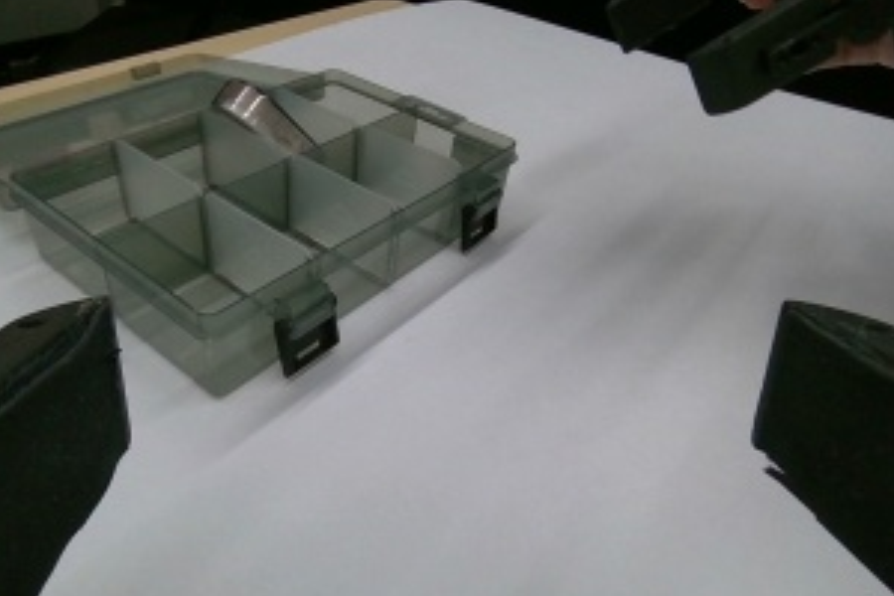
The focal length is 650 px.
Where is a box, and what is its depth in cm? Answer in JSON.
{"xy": [216, 368], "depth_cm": 22.7}
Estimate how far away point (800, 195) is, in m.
0.405
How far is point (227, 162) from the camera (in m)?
0.321
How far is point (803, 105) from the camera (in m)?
0.535
